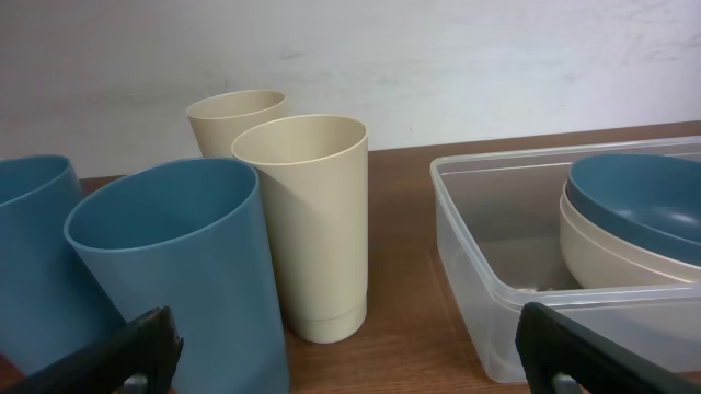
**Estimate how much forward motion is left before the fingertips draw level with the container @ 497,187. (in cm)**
Roughly 25.7 cm.

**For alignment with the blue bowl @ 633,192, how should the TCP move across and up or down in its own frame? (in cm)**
27.8 cm right, 7.5 cm down.

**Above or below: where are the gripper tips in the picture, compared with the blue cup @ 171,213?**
Below.

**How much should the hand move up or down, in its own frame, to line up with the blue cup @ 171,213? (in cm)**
4.3 cm down.

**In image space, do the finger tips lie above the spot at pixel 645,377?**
Yes.

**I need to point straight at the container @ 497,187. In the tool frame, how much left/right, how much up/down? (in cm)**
14.7 cm right, 7.7 cm down.

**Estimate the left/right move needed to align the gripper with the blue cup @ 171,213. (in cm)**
12.2 cm left.

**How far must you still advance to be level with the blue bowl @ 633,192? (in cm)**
Roughly 24.5 cm.

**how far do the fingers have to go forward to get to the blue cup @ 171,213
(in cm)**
Roughly 14.0 cm.

